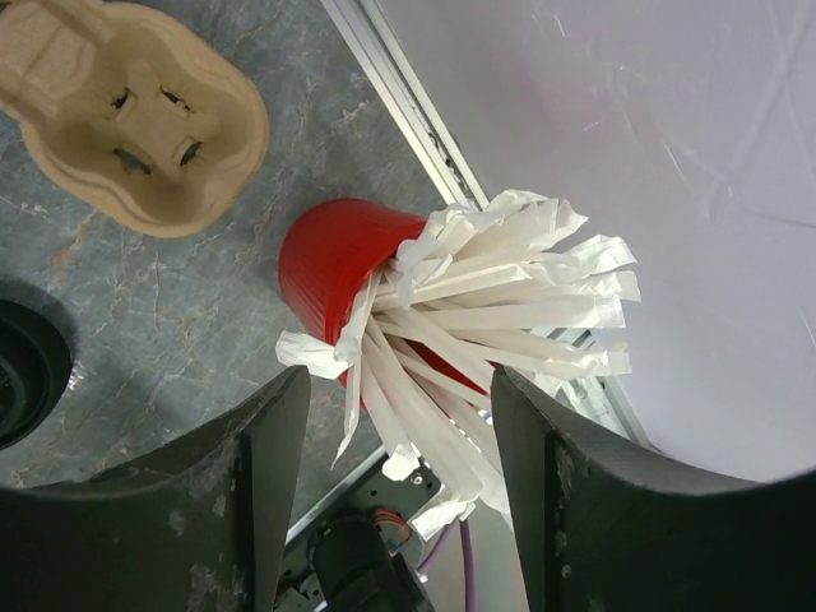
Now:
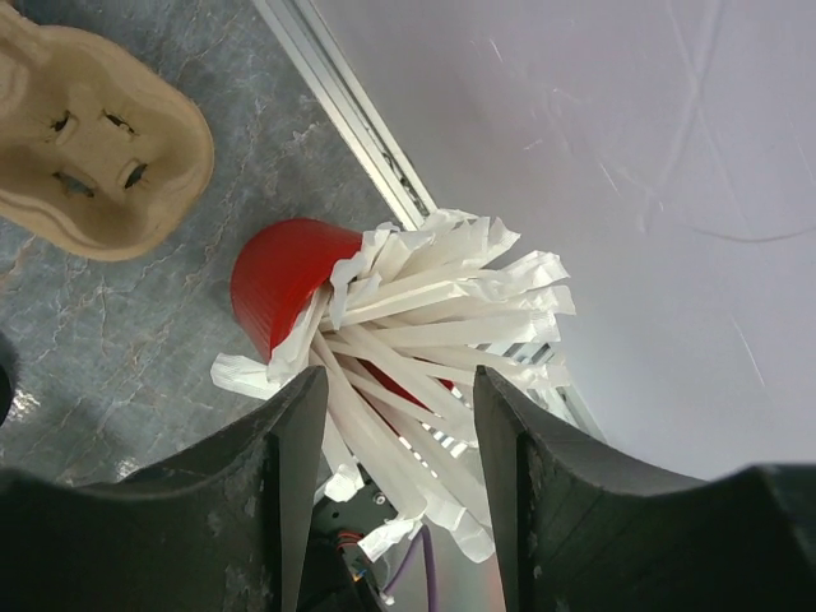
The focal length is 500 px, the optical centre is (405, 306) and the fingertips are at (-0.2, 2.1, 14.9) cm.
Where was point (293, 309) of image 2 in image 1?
[351, 288]
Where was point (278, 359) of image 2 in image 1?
[347, 337]
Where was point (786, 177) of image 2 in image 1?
out of view
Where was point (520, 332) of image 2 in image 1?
[582, 317]
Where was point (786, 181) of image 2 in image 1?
out of view
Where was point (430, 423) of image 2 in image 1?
[482, 406]
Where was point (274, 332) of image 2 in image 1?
[330, 311]
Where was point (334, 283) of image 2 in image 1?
[402, 263]
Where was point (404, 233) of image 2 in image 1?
[472, 214]
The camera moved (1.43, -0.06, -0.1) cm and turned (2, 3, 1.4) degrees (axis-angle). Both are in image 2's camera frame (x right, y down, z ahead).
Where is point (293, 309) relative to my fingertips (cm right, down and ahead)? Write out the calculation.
Same point in image 1: (351, 288)
Lens distortion: small
Without the rotation = (351, 288) rotated by (-2, -3, -1.4) degrees = (324, 307)
Shift in x = 324 - 293 = 31 px
Pixels from centre = 324 - 405 = -81 px
Depth = (focal length · move right - pixels from centre · move ahead) / shift = (500 · 1.43 - (-81) · (-0.1)) / 31 = (715 - 8.1) / 31 = 706.9 / 31 = 22.8 cm
Right of the camera = (x - centre x) · depth / focal length = (293 - 405) · 22.8 / 500 = -5.1 cm
Down from the camera = (y - centre y) · depth / focal length = (309 - 306) · 22.8 / 500 = 0.1 cm
From the fingertips = (right, down, depth) - fingertips = (-5.1, 0.1, 22.8) - (-0.2, 2.1, 14.9) = (-4.9, -2.0, 7.9) cm
Between the fingers? no
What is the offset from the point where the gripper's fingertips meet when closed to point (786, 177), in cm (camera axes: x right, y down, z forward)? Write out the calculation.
Same point in image 1: out of view, so can't triangulate
Depth by eye ≈ 19.4 cm
Right of the camera ≈ 15.0 cm
Down from the camera ≈ -5.1 cm
From the fingertips = (right, down, depth) - fingertips = (15.0, -5.1, 19.4) - (-0.2, 2.1, 14.9) = (15.2, -7.2, 4.5) cm
Between the fingers? no
